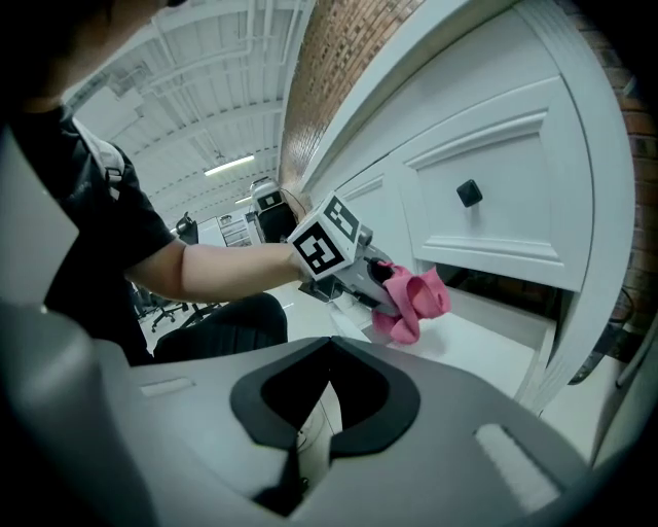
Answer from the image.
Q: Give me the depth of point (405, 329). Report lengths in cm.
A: 19.5cm
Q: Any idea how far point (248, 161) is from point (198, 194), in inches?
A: 80.3in
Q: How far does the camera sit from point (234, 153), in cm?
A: 306.8cm
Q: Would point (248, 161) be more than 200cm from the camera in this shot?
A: yes
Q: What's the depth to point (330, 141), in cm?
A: 35.5cm
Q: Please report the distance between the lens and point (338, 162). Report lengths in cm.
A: 43.6cm
